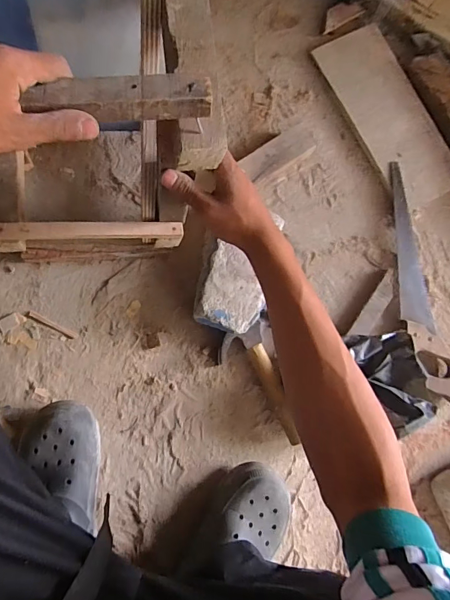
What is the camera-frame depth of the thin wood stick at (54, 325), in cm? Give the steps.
Opposite edges: (25, 312), (76, 338)
Actual size across the line of sight ≈ 9.2 cm
Apparent size = √((76 − 25)² + (338 − 312)²) = 57 px
Focal length ≈ 390 px
Depth = focal length × actual size / apparent size = 390 × 9.2 / 57 = 62.9 cm
